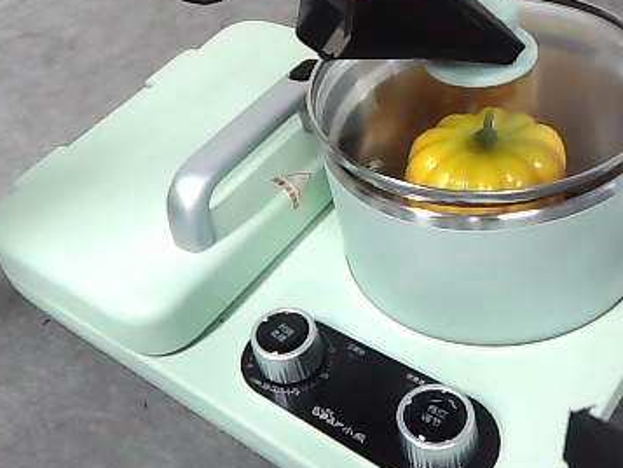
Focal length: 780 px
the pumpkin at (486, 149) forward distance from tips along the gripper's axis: 11.1 in.
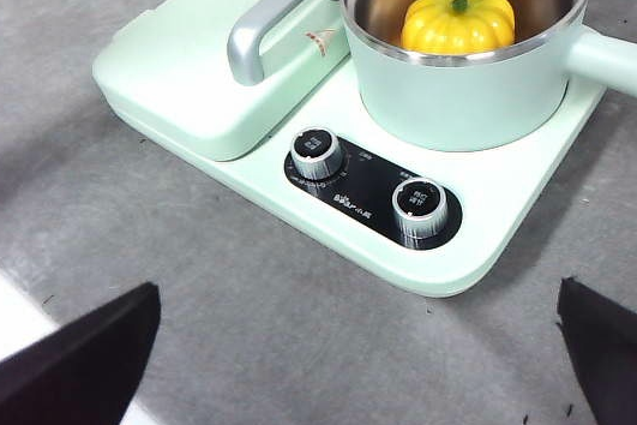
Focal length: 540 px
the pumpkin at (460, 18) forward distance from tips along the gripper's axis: 11.2 in.
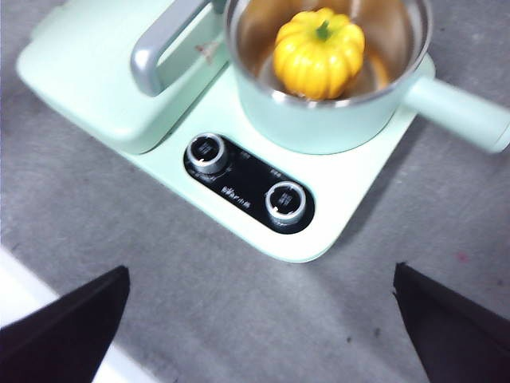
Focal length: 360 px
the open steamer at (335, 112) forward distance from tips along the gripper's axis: 6.2 in.
